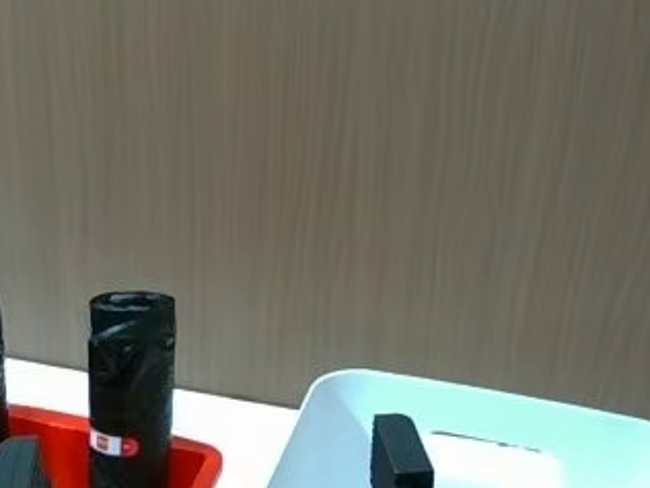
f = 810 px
(1) please estimate depth for point [110, 89]
Solution: 22.7 inches, roughly.
(2) Is it more than 40 inches from the camera to the red crate at [184, 484]?
Solution: no
(3) Compute the norm of the vector from the white box at [502, 400] to the red crate at [184, 484].
Solution: Best guess: 7.1 inches.
(4) What distance is the white box at [502, 400] from the camera at?
Solution: 18.1 inches or so.
(5) What's the depth to point [289, 223]?
Solution: Approximately 23.3 inches.
